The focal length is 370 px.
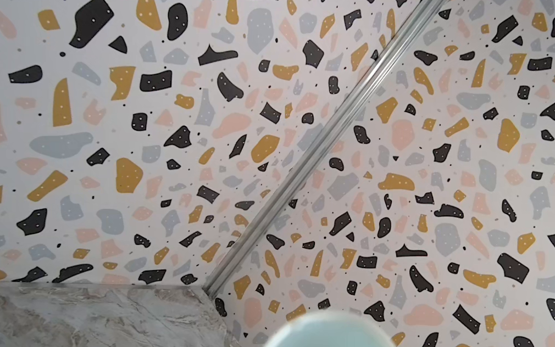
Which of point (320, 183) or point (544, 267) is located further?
point (320, 183)

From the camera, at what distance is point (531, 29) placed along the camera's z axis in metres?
0.694

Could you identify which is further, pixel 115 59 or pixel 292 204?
pixel 292 204

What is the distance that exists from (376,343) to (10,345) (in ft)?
1.819

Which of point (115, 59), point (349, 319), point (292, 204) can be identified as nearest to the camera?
point (349, 319)

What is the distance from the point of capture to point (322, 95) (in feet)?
2.497

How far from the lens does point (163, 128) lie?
1.944 ft

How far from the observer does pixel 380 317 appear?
69.3cm

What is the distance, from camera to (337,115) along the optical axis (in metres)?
0.813

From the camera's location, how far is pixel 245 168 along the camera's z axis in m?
0.748

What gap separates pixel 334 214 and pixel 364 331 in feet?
2.450

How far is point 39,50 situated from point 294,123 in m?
0.415

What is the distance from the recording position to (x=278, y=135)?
0.750 m

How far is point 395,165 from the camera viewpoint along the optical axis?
0.756 metres

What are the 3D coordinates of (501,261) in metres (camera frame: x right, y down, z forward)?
(0.417, 0.152, 0.614)

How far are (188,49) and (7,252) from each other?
35.4 centimetres

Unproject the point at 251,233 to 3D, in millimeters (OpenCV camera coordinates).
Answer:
(-52, 134, 858)

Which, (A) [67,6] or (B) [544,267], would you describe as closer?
(A) [67,6]

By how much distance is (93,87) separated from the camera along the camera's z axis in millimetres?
505

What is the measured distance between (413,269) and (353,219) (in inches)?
6.36

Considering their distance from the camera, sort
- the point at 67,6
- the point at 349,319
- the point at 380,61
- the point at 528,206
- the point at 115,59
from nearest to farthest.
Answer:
the point at 349,319
the point at 67,6
the point at 115,59
the point at 528,206
the point at 380,61

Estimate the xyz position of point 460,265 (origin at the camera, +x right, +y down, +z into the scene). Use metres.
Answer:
(0.352, 0.165, 0.647)

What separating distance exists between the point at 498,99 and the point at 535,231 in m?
0.254
